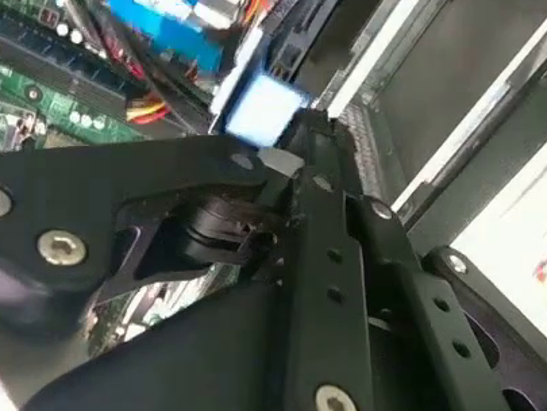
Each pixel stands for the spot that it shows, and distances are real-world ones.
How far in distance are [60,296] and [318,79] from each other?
0.483 ft

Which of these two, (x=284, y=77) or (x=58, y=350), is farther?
(x=284, y=77)

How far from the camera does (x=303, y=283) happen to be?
8.1cm

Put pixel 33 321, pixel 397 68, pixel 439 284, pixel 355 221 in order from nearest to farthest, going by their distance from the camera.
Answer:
1. pixel 33 321
2. pixel 439 284
3. pixel 355 221
4. pixel 397 68

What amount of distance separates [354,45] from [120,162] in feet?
0.394

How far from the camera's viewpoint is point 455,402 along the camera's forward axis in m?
0.074

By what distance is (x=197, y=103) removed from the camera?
0.276 metres

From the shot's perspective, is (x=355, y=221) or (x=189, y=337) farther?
(x=355, y=221)

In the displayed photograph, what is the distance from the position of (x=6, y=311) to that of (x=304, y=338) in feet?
0.123

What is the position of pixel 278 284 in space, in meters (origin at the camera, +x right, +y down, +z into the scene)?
(0.001, 0.013, 0.088)

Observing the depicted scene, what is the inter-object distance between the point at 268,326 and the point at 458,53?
224 mm

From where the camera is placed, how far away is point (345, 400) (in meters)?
0.065

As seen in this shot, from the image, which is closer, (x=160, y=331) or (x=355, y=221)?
(x=160, y=331)

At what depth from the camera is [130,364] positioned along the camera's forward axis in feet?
0.216

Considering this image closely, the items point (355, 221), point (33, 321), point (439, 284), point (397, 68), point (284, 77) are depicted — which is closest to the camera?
point (33, 321)

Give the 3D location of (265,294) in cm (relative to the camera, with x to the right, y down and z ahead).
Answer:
(-0.1, 1.4, 8.7)

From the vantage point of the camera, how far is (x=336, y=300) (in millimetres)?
83

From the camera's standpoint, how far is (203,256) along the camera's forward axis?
0.111 m

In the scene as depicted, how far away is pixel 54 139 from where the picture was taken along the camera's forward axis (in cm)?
36.9

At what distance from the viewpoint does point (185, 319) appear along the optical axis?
0.248 ft

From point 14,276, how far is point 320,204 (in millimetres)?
58

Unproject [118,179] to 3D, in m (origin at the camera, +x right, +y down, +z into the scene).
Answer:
(-0.026, -0.004, 0.089)

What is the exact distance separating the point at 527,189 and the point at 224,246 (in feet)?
1.156
